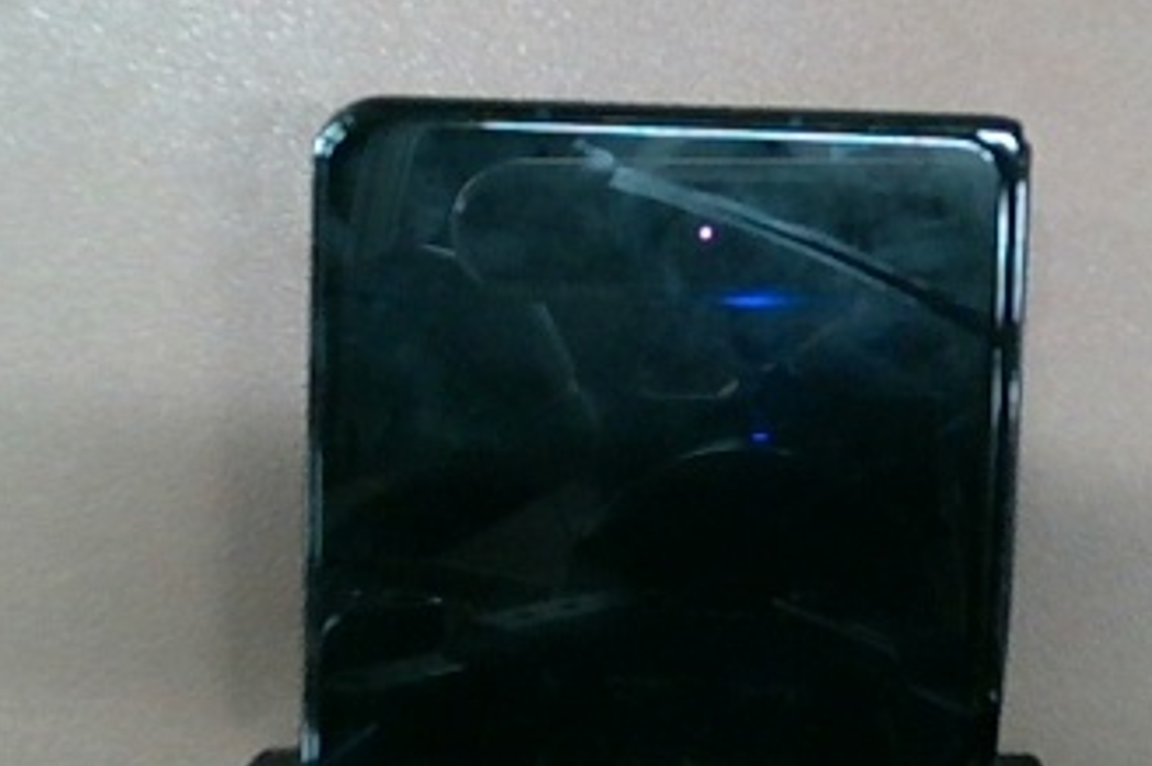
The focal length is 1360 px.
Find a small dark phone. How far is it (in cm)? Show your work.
Pixel: (663, 376)
Opposite edges: (311, 609), (1004, 621)
Apparent span = sqrt((1004 - 311)^2 + (621 - 609)^2) = 693 px
Physical span: about 6.5 cm
Depth = focal length * physical span / apparent span = 1360 * 6.5 / 693 = 12.8 cm
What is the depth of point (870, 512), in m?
0.126
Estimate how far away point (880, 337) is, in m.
0.125
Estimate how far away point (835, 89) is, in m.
0.156
